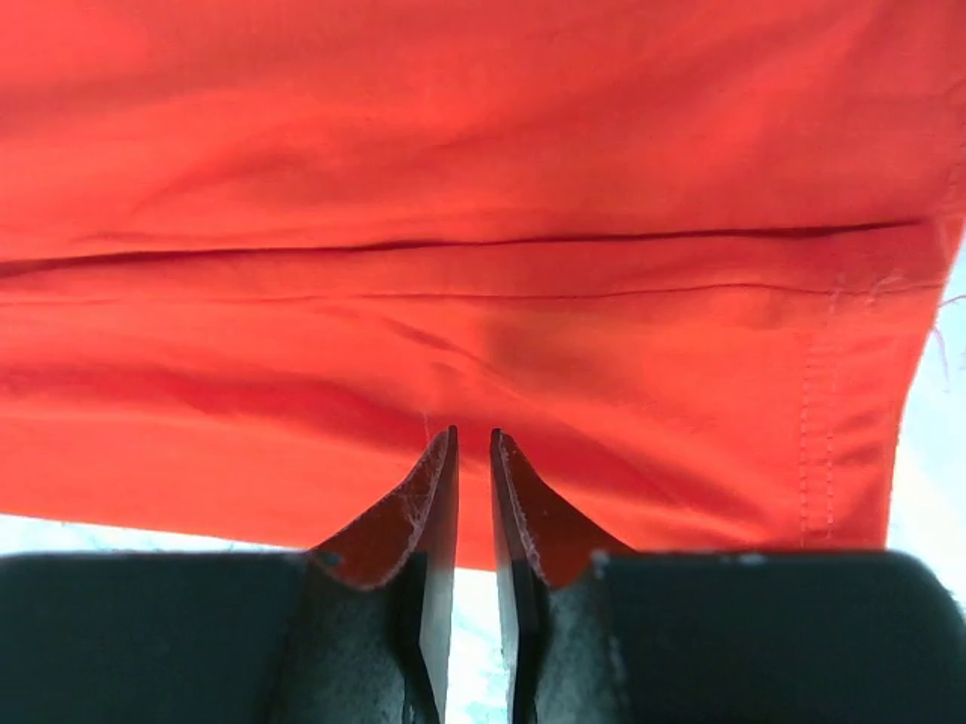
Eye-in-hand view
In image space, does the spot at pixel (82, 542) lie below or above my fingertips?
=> The spot at pixel (82, 542) appears below the fingertips in the image.
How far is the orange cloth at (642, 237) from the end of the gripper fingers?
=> That's about 2.6 in.
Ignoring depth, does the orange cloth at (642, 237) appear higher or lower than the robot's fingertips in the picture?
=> The orange cloth at (642, 237) is higher in the picture.
